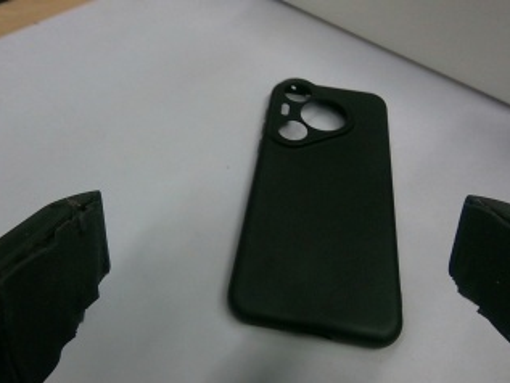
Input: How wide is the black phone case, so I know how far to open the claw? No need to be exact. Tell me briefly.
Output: I'd put it at 76mm.
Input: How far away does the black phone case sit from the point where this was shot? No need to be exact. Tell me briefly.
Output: That's 159mm.
